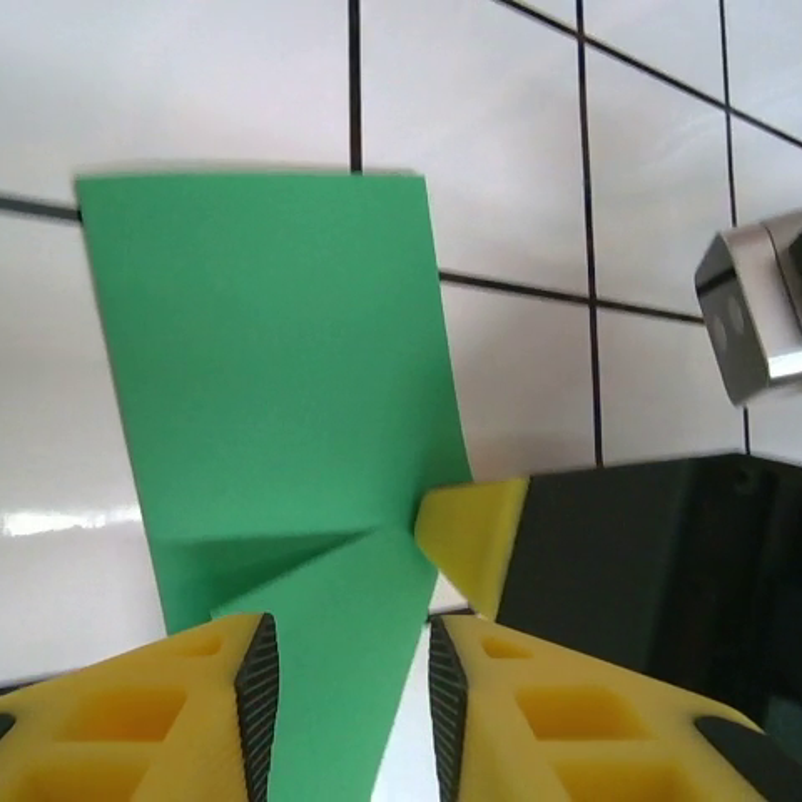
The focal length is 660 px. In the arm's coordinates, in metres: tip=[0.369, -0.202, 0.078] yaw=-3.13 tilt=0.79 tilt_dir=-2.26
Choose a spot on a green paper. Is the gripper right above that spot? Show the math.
Green paper: pixel (350, 609)
Where the gripper would land: (186, 582)
Error right in the image: about 0.044 m
Error up in the image: about -0.010 m
Image right, in the arm's axes = (cos(yaw), sin(yaw)) = (cos(-3.13), sin(-3.13)) = (-1.000, -0.012)
Image up, in the arm's axes = (-sin(yaw), cos(yaw)) = (0.012, -1.000)
Move = error right * image right + error up * image up = 0.044 * (-1.000, -0.012) + (-0.010) * (0.012, -1.000) = (-0.044, 0.009) m
Target = tip + move = (0.369, -0.202) + (-0.044, 0.009) = (0.325, -0.193) m
Length of the move = sqrt((-0.044)^2 + 0.009^2) = 0.045 m
Lined up (within 0.02 m)? 0.045 >= 0.02, so no
